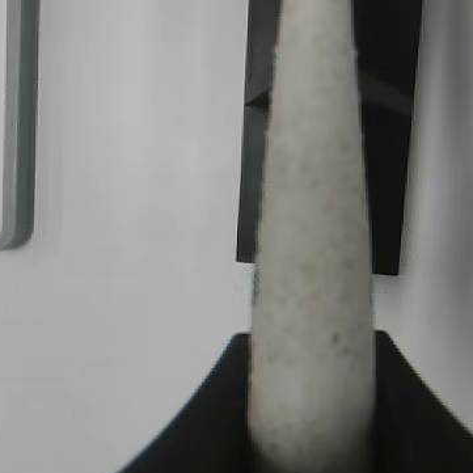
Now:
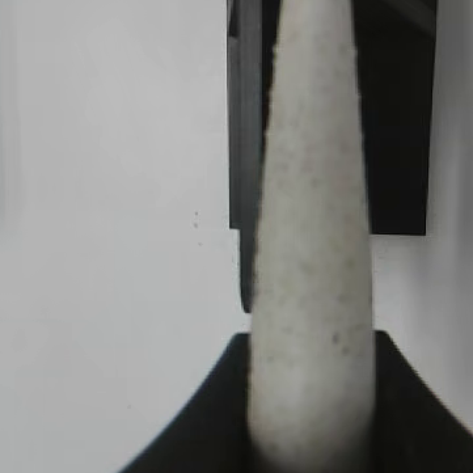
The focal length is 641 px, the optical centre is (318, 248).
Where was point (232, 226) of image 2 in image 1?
[239, 258]
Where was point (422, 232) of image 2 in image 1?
[395, 273]
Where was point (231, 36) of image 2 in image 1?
[248, 106]
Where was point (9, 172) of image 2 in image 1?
[52, 204]
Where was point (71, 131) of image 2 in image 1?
[108, 174]
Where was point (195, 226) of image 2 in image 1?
[207, 258]
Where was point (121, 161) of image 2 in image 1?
[148, 201]
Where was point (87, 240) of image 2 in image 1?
[113, 265]
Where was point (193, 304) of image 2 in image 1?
[200, 324]
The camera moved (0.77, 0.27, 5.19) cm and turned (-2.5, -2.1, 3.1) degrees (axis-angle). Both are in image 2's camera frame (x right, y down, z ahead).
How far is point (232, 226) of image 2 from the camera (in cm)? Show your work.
Same point in image 1: (239, 258)
Lens distortion: small
Without the rotation = (239, 258) rotated by (2.5, 2.1, -3.1) degrees = (263, 234)
Shift in x = 263 − 232 = 31 px
Pixels from centre = 263 − 318 = -55 px
Depth = (focal length × move right − pixels from centre × move ahead) / shift = (641 × 0.77 − (-55) × 5.19) / 31 = (493.57 − (-285.45)) / 31 = 779.02 / 31 = 25.1 cm
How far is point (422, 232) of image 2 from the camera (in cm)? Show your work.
Same point in image 1: (395, 273)
Lens distortion: small
Without the rotation = (395, 273) rotated by (2.5, 2.1, -3.1) degrees = (419, 240)
Shift in y = 240 − 232 = 8 px, too small to triangulate
Depth ≈ 25.3 cm
